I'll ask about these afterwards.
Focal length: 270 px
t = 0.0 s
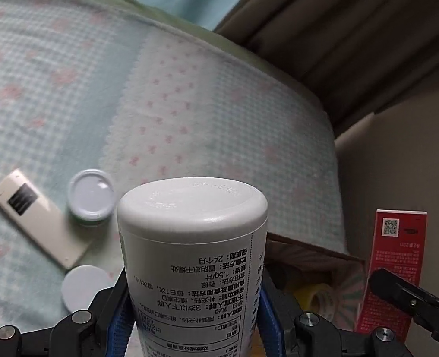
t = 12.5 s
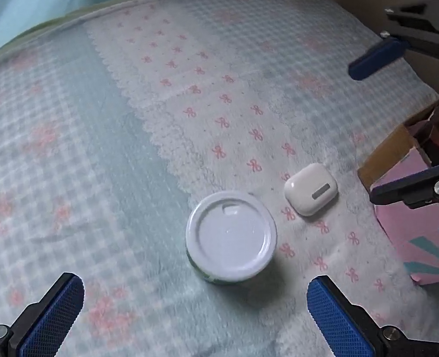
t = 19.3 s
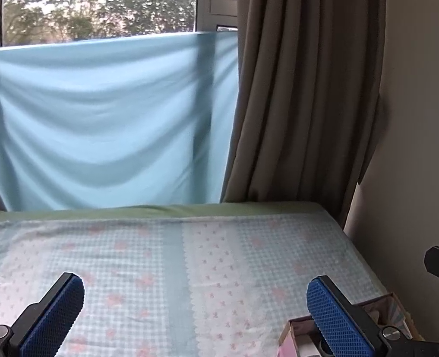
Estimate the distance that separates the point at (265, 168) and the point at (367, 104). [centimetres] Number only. 49.3
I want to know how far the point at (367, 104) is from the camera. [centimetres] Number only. 89.7
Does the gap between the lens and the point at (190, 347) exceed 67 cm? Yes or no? no
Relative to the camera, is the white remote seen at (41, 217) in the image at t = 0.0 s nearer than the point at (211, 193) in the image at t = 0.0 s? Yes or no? no
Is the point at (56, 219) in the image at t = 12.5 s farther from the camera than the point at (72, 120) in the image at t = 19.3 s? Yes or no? no
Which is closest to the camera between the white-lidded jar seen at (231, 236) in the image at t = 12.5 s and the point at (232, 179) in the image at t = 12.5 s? white-lidded jar seen at (231, 236) in the image at t = 12.5 s
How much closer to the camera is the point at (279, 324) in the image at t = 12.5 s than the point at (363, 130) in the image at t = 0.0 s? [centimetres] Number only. 62.7
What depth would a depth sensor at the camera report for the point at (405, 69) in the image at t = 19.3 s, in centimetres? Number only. 74.3
